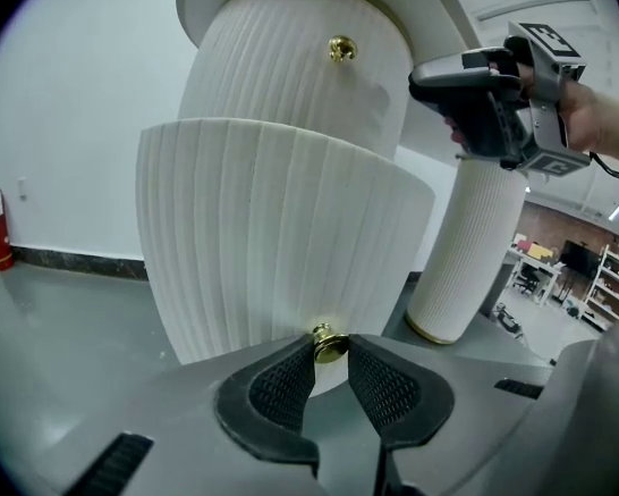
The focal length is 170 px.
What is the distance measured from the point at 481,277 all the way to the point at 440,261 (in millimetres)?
163

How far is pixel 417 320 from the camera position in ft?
1.985

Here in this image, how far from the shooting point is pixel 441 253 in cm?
53.0

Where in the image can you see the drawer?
(279, 236)

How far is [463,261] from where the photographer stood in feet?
1.501

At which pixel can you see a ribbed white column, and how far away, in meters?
[476,245], 0.421 meters

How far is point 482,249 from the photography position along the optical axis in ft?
1.345

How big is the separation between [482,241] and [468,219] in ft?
0.286

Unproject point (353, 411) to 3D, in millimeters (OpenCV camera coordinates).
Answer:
(104, 431, 334)

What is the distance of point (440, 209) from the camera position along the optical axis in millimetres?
891

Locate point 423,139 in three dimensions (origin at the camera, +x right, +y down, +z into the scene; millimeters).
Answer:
(430, -431, 517)

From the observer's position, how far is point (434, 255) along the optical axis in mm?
567

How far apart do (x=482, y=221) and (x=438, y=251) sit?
0.644ft

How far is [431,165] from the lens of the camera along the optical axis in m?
0.760

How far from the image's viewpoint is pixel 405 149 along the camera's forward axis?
678 mm
